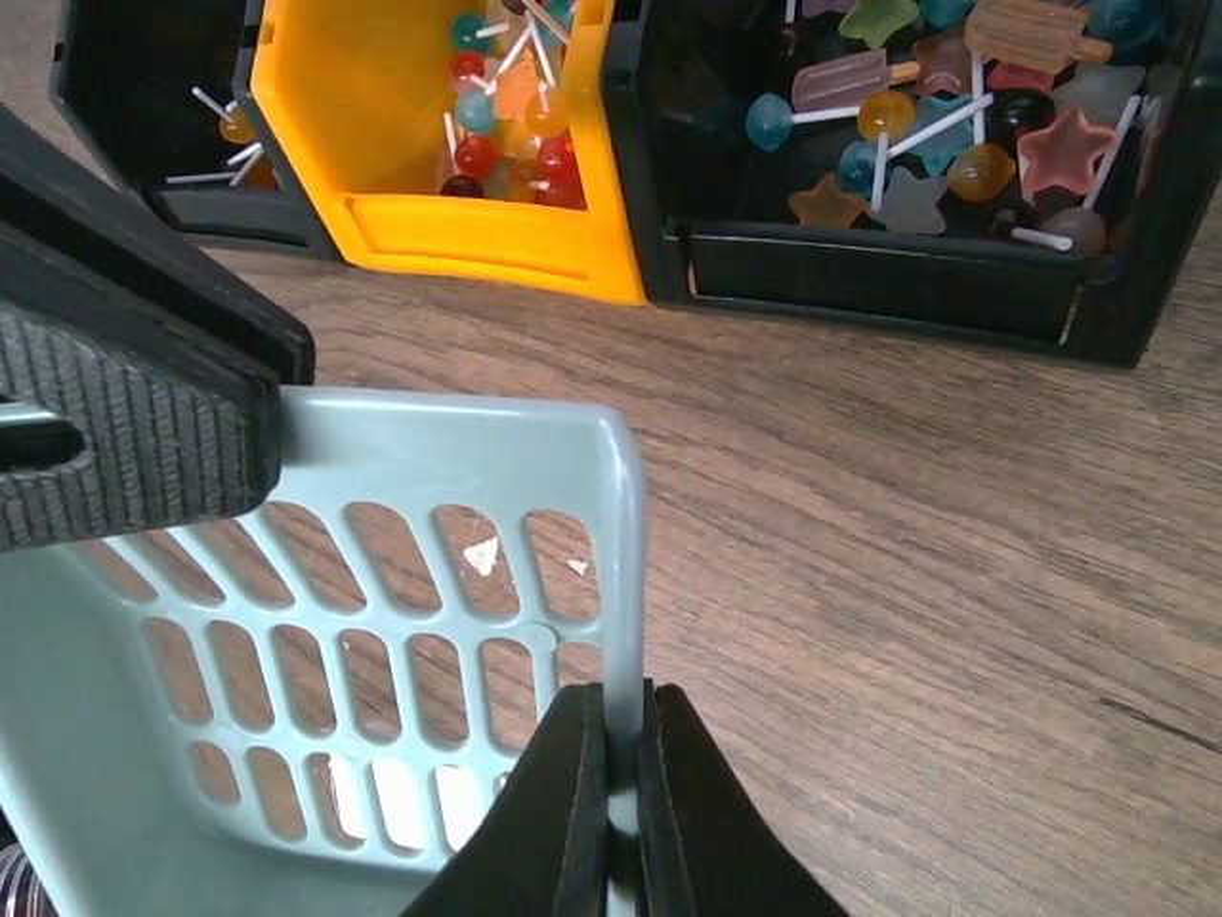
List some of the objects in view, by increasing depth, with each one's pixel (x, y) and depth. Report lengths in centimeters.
lollipop charm: [1085, 228]; 17.9 cm
star-shaped charm: [1064, 153]; 18.3 cm
star-shaped charm: [1102, 92]; 18.4 cm
black plastic bin: [711, 222]; 19.0 cm
star-shaped charm: [1005, 75]; 19.2 cm
star-shaped charm: [940, 151]; 19.9 cm
star-shaped charm: [909, 205]; 20.2 cm
lollipop charm: [886, 115]; 20.2 cm
star-shaped charm: [944, 58]; 20.2 cm
popsicle charm: [850, 79]; 21.2 cm
star-shaped charm: [827, 205]; 21.2 cm
lollipop charm: [770, 121]; 21.5 cm
yellow plastic bin: [356, 94]; 24.2 cm
star-shaped charm: [516, 86]; 25.6 cm
black plastic bin: [125, 71]; 29.0 cm

